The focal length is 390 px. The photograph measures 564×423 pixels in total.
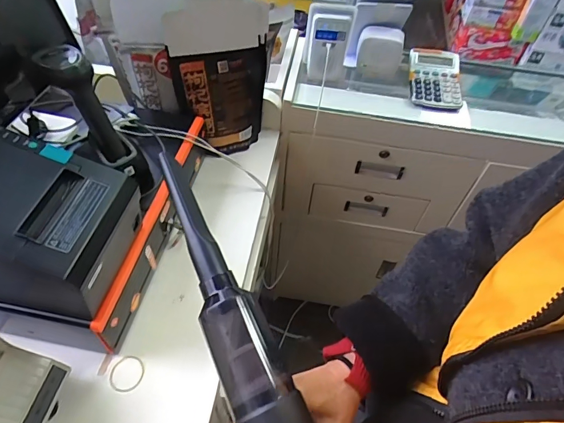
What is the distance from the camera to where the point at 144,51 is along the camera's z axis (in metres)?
0.649

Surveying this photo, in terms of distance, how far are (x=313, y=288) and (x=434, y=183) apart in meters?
0.576

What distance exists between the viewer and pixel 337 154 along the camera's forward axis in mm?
864

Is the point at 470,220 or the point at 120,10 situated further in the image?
the point at 120,10

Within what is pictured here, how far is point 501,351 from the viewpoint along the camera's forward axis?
0.748 ft

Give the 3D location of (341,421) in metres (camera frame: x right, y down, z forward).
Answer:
(0.053, 0.188, 0.352)

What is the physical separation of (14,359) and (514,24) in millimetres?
2043

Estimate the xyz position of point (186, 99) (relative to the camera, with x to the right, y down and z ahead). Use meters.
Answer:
(-0.167, -0.195, 0.689)

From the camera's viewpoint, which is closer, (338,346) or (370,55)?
(338,346)

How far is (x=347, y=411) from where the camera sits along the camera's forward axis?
35.7 cm

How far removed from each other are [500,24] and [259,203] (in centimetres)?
160.8

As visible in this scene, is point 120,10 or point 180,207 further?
point 120,10

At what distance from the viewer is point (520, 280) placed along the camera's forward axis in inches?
10.12

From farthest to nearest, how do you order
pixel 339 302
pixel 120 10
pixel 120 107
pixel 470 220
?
pixel 339 302 > pixel 120 107 > pixel 120 10 > pixel 470 220

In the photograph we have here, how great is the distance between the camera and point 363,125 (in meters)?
0.782

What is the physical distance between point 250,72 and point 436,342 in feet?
1.729

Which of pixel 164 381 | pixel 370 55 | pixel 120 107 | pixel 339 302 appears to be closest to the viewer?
pixel 164 381

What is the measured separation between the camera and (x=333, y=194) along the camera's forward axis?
97.2cm

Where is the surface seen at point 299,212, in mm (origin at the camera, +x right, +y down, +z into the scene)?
(45, 2, 1041)

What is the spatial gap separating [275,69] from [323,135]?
0.969 ft

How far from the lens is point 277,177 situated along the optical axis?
3.049ft

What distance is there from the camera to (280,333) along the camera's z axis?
1393 mm

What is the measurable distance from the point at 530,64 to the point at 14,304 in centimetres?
220.1
